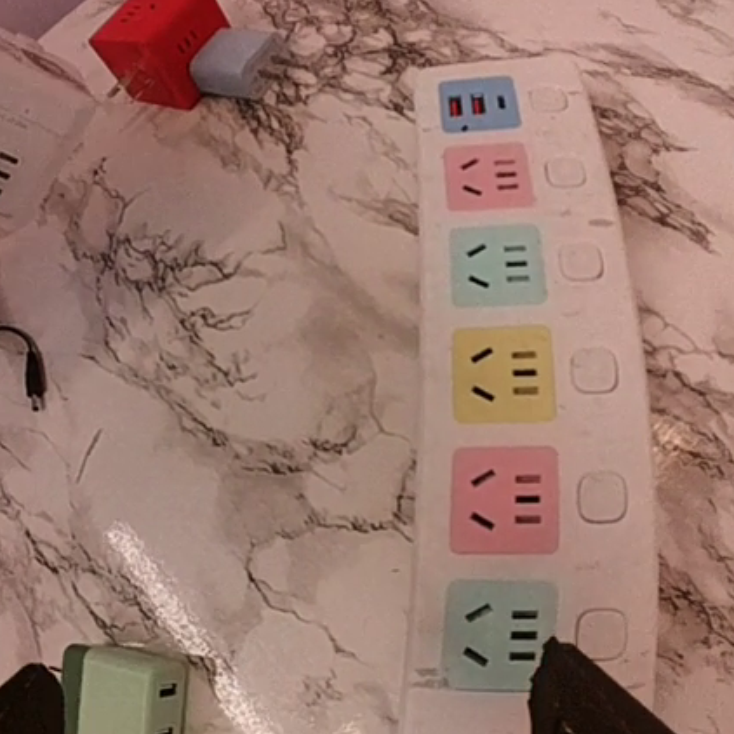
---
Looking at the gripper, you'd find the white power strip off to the right in this shot.
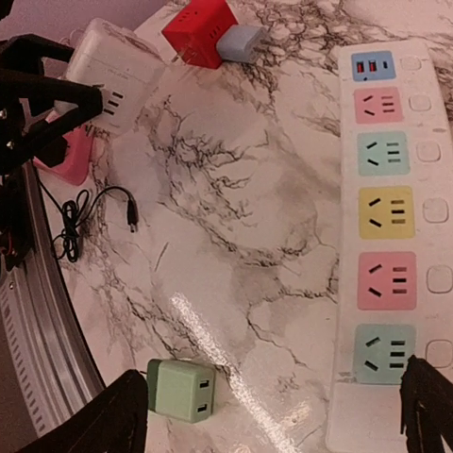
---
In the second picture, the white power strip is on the right.
